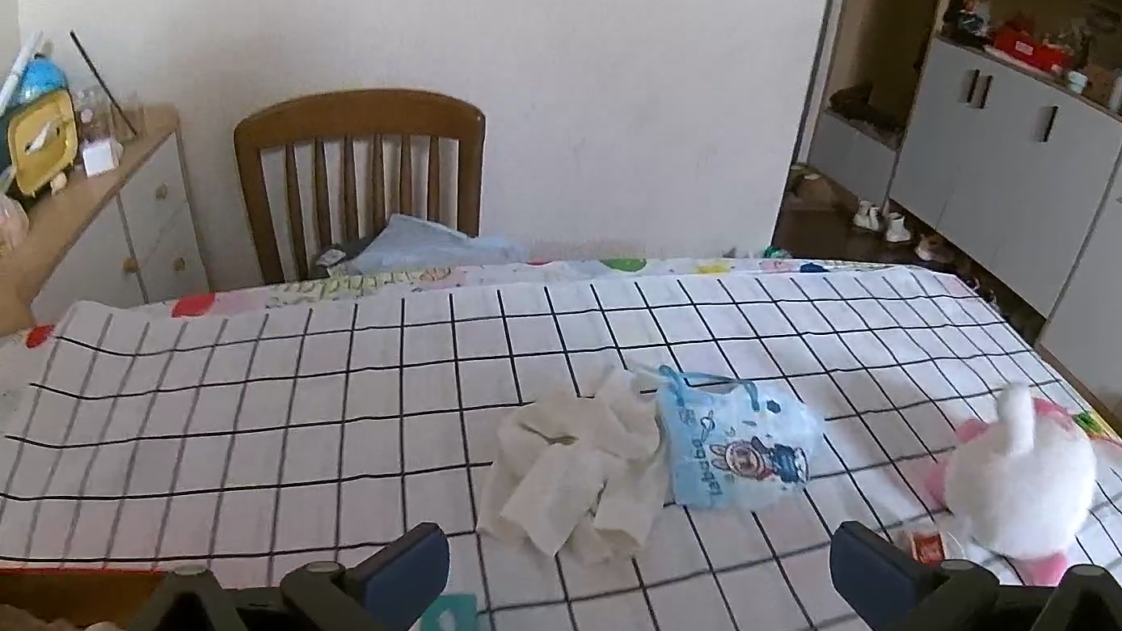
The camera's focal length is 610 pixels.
Prompt: Compute the depth of the blue cartoon bag seen at [743, 445] in camera coordinates. [cm] No need to be exact. Answer in JSON.
Response: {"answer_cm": 36}

Prompt: width of the white cloth seen at [581, 471]? [cm] No need to be exact. Answer in JSON.
Response: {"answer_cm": 10}

Prompt: The red box seen at [1017, 44] or the white cloth seen at [581, 471]: which one is farther away from the camera? Answer in JSON.
Response: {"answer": "red box"}

Prompt: What's the distance between the blue cartoon bag seen at [743, 445] and the red box seen at [1017, 44]? [cm] No need to be exact. Answer in JSON.
Response: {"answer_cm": 231}

